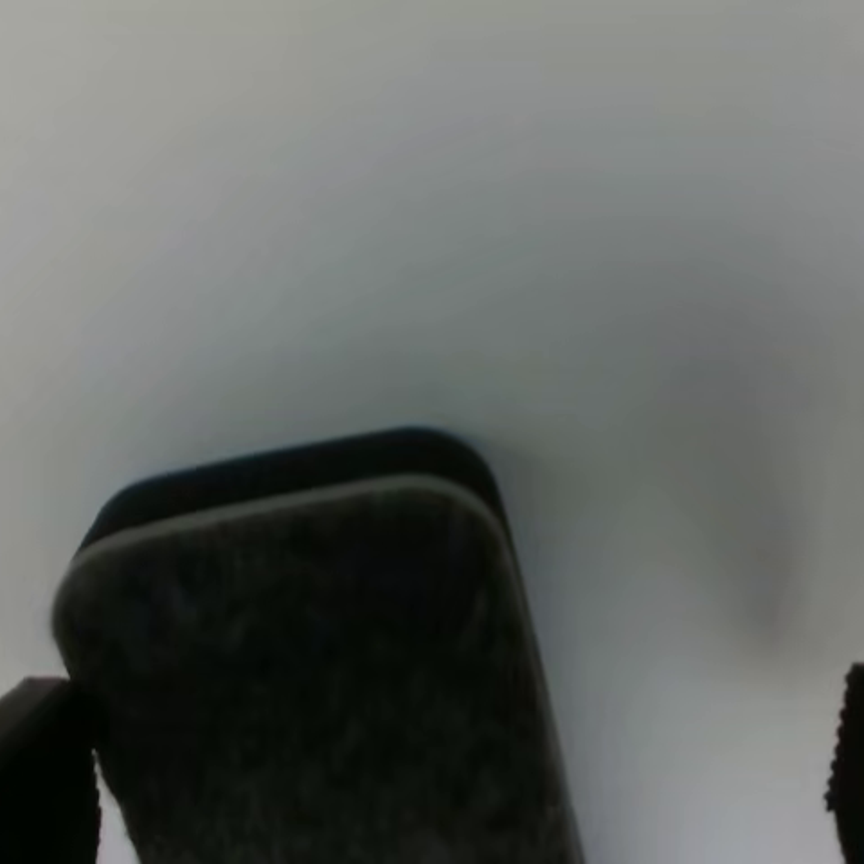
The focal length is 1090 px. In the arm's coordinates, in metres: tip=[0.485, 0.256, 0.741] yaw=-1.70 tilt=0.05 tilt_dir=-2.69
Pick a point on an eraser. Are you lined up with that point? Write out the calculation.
Eraser: pixel (303, 668)
Where the gripper would land: (466, 704)
Error right in the image ≈ -0.019 m
Error up in the image ≈ 0.005 m
Image right, in the arm's axes = (cos(yaw), sin(yaw)) = (cos(-1.70), sin(-1.70)) = (-0.129, -0.992)
Image up, in the arm's axes = (-sin(yaw), cos(yaw)) = (0.992, -0.129)
Move = error right × image right + error up × image up = -0.019 × (-0.129, -0.992) + 0.005 × (0.992, -0.129) = (0.007, 0.018) m
New position = tip + move = (0.485, 0.256) + (0.007, 0.018) = (0.492, 0.274) m
Distance to move = √(0.007² + 0.018²) = 0.019 m
Lined up (within 0.02 m)? 0.019 < 0.02, so yes
